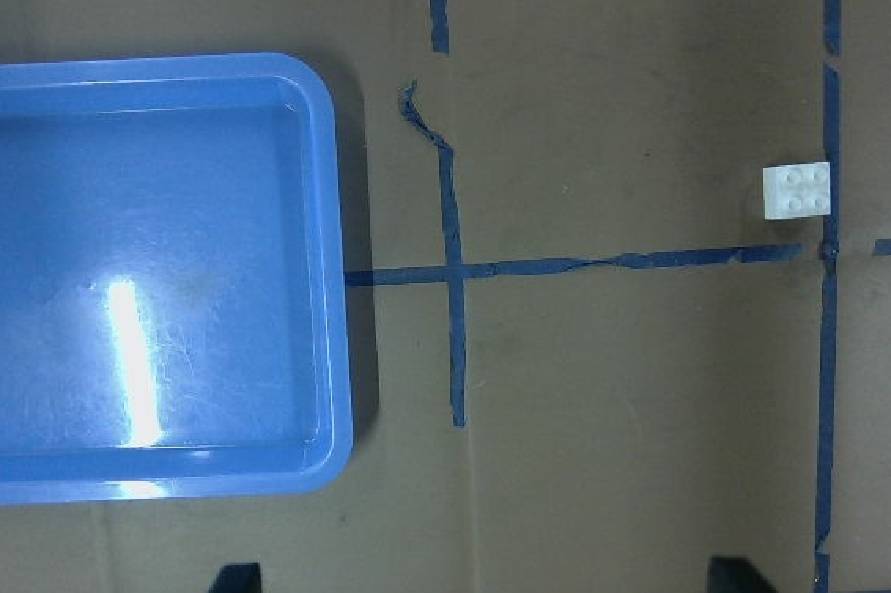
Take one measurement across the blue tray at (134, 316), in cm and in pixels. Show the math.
Actual size ~ 26.5 cm
Edges: (120, 61), (137, 498)
Size in pixels = sqrt((137 - 120)**2 + (498 - 61)**2) = 437 px
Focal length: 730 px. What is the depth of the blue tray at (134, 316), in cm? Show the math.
Depth = focal length * actual size / size in pixels = 730 * 26.5 / 437 = 44.3 cm
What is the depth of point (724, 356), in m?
0.470
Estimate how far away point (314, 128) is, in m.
0.425
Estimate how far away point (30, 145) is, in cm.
45.2
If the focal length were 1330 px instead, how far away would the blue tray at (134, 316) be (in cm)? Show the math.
Depth = focal length * actual size / size in pixels = 1330 * 26.5 / 437 = 80.7 cm
